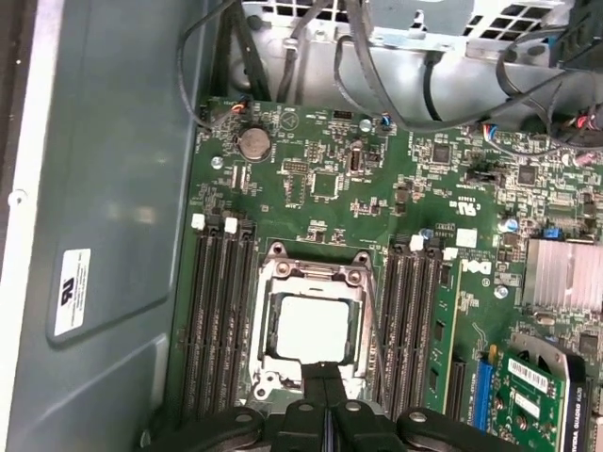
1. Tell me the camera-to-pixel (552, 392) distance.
7.0 in
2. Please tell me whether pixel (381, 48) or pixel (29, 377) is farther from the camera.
Pixel (381, 48)
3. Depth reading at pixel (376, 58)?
10.3 in
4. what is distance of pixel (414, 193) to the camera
9.6 in
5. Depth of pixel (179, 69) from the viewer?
8.1 in
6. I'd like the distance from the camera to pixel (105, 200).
5.9 in
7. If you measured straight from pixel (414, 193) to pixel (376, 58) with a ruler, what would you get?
3.9 in
